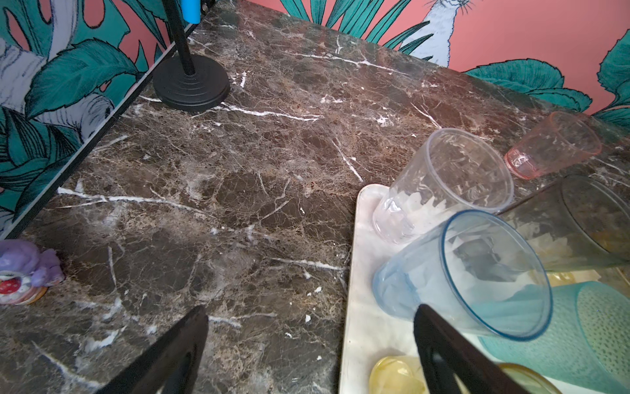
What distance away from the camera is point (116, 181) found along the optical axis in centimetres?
27.9

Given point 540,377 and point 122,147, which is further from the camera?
point 122,147

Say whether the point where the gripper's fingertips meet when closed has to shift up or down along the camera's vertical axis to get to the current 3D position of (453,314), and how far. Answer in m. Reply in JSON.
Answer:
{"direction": "down", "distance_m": 0.028}

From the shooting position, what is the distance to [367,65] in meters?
0.490

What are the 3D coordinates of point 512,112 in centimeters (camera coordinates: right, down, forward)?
(47.2, -16.8, 51.2)

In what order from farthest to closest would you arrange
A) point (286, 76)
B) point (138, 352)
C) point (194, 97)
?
point (286, 76) > point (194, 97) > point (138, 352)

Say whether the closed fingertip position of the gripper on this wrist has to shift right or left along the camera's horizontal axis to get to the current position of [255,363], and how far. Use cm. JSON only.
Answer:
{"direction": "left", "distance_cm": 5.3}

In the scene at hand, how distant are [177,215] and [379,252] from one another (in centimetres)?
26.2

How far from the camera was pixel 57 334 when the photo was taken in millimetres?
206

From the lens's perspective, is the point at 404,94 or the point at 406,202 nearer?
the point at 406,202

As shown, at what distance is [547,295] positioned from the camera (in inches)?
6.07

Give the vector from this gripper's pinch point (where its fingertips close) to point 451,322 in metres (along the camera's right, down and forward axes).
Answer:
(0.105, 0.039, 0.066)

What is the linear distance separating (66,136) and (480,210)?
1.661ft

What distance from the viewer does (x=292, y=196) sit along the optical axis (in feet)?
1.028

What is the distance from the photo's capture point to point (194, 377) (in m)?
0.086

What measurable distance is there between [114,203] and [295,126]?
0.262 m

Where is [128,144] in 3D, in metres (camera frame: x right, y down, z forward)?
(-0.247, -0.058, 0.304)

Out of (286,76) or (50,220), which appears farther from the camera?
(286,76)

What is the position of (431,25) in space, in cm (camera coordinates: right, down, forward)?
(28.1, -34.8, 50.2)

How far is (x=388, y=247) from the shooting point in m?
0.300

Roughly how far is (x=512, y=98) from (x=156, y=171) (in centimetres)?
76.4

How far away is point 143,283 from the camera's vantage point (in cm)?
23.6

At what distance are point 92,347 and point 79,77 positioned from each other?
1.070 feet

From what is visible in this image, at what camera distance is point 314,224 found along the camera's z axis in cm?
30.1

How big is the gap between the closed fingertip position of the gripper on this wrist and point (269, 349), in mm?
175

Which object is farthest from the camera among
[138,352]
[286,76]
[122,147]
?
[286,76]

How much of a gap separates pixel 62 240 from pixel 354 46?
1.938 feet
